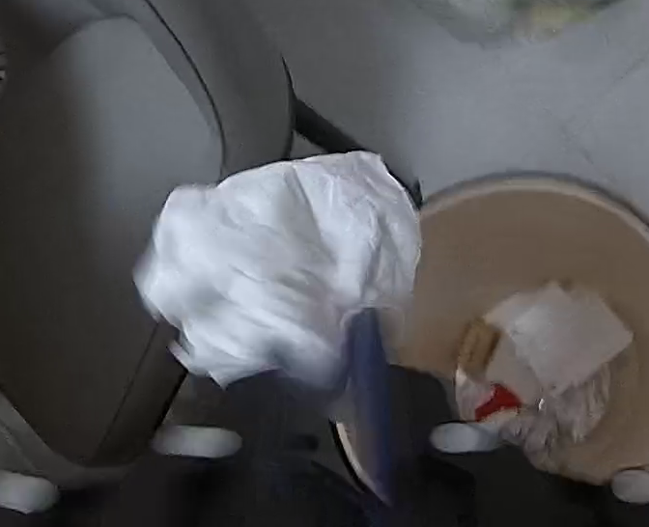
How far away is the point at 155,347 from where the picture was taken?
0.44 m

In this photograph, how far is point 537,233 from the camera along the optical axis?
429 millimetres

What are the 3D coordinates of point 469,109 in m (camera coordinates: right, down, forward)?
(0.216, -0.224, 0.840)

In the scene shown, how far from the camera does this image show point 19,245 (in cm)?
53.4

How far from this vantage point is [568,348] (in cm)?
51.9

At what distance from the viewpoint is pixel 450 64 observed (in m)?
0.87

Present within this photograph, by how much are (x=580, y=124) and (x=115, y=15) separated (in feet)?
2.04

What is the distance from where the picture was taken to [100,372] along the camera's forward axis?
453 millimetres

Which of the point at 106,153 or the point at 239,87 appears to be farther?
the point at 106,153

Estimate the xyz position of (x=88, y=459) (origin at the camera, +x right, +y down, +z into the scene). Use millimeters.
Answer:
(-192, 168, 447)

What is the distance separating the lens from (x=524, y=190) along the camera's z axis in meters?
0.37

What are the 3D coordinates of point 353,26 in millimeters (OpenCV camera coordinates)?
(52, -407, 966)

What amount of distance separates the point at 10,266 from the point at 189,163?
0.24 meters

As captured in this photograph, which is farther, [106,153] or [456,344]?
[456,344]

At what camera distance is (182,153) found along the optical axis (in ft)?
1.53

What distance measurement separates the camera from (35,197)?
0.54m

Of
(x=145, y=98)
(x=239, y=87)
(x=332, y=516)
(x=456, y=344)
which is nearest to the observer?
(x=332, y=516)

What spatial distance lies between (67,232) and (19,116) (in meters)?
0.20

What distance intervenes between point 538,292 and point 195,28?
39.3 cm

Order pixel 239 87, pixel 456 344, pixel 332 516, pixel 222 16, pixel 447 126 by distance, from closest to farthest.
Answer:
pixel 332 516
pixel 222 16
pixel 239 87
pixel 456 344
pixel 447 126

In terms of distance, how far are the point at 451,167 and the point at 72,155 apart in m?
0.52

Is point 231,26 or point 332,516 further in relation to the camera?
point 231,26

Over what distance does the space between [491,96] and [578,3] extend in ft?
0.64
